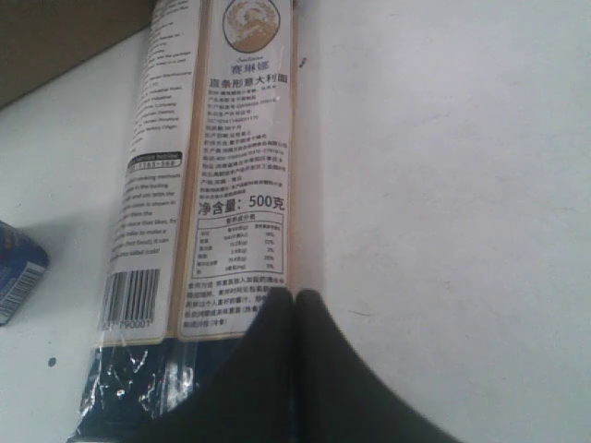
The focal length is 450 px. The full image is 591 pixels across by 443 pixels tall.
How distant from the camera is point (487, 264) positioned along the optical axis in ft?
0.58

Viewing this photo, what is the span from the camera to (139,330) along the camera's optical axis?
0.18m

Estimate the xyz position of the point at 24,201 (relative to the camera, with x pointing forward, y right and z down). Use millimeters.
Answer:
(267, -157, 0)

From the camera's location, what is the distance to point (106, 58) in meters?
0.30

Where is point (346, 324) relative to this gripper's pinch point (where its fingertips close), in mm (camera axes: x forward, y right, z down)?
(63, 21, 17)

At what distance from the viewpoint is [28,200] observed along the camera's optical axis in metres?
0.27

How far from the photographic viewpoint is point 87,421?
174mm

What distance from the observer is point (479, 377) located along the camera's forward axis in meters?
0.16

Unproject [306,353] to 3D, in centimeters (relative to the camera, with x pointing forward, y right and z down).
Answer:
(8.7, 0.2, 2.9)

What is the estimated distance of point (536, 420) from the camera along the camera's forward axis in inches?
5.97

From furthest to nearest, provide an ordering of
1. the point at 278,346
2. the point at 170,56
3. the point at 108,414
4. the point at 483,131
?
the point at 170,56 > the point at 483,131 > the point at 108,414 > the point at 278,346

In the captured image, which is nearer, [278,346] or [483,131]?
[278,346]

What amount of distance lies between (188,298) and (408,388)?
89 mm

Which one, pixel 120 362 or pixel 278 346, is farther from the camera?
pixel 120 362

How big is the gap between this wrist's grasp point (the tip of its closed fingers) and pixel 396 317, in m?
0.07

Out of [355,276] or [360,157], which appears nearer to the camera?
[355,276]

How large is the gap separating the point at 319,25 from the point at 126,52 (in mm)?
130

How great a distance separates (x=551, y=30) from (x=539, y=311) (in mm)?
134

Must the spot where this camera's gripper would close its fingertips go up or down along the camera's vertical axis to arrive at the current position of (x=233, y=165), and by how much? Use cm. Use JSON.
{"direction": "up", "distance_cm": 4.8}

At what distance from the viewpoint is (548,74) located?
0.676 ft

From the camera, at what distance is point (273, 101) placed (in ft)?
0.73

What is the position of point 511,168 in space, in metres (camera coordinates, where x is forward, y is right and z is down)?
(0.192, 0.091, -0.014)

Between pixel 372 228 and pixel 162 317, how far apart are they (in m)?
0.09

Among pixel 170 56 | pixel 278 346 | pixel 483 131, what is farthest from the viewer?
pixel 170 56

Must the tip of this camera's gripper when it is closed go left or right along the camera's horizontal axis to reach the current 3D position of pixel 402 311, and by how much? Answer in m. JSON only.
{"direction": "right", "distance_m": 0.043}

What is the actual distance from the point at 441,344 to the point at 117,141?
0.20 meters

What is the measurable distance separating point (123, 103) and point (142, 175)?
0.288 feet
